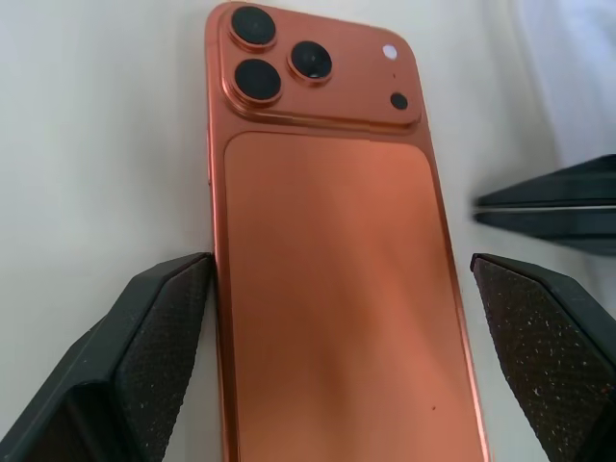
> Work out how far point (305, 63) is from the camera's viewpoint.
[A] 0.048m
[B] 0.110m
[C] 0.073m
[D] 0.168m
B
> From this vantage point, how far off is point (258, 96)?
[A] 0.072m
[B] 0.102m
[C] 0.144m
B
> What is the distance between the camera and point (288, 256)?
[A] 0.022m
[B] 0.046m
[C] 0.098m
C
